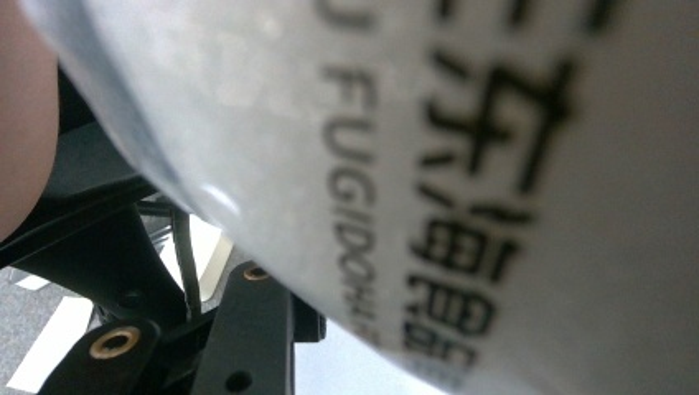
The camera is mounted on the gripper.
Prompt: Is the surface at x=42, y=326 less than 3 ft from the camera?
A: Yes
B: No
Response: B

Prompt: What distance separates the surface at x=35, y=349 from the camera?
A: 2 ft
B: 4 ft
Response: B

Prompt: Estimate how far from the lens the surface at x=51, y=320 is.
A: 4 ft
B: 13 ft
C: 7 ft
D: 24 ft
Response: A

Prompt: Less than 2 ft from the camera: is that where the surface at x=28, y=341 is?
A: Yes
B: No
Response: B

